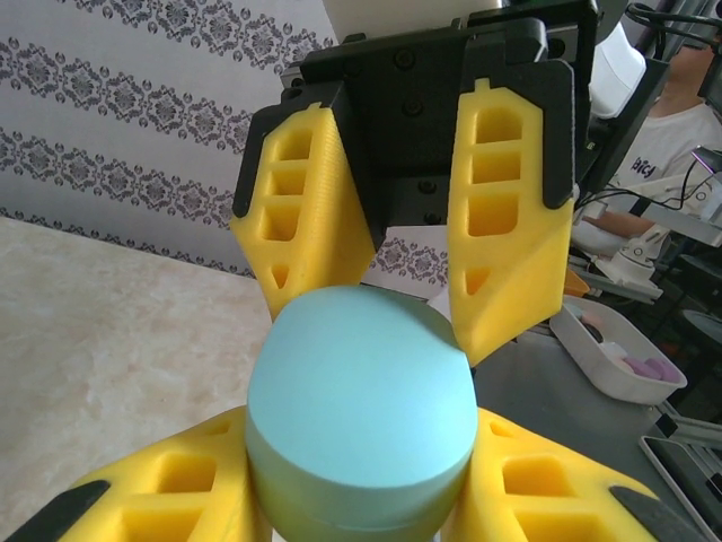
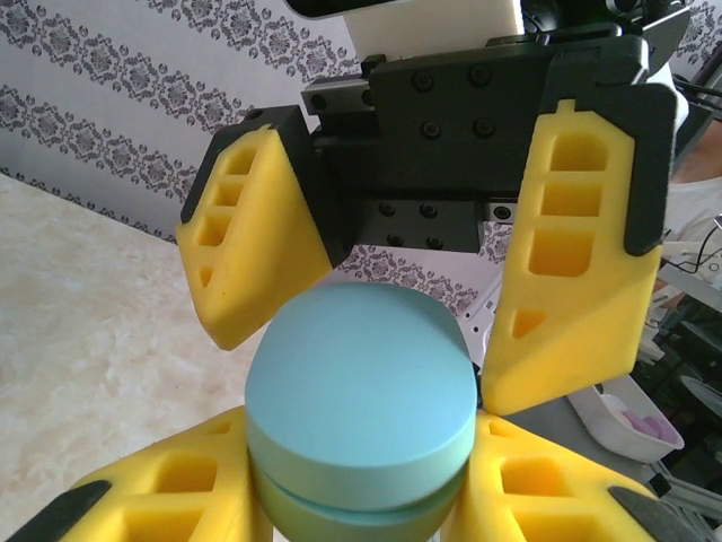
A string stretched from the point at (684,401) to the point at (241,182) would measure 2.592m.
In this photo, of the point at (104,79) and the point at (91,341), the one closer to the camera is the point at (91,341).
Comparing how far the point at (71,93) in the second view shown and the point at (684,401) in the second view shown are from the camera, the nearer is the point at (71,93) in the second view shown.
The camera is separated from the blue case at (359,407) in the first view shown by 0.068m.
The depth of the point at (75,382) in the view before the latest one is 0.452m.
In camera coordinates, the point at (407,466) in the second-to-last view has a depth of 0.062m.
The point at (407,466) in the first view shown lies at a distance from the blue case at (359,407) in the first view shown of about 0.011m.
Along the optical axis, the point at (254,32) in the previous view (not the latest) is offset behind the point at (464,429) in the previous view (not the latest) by 0.551m.
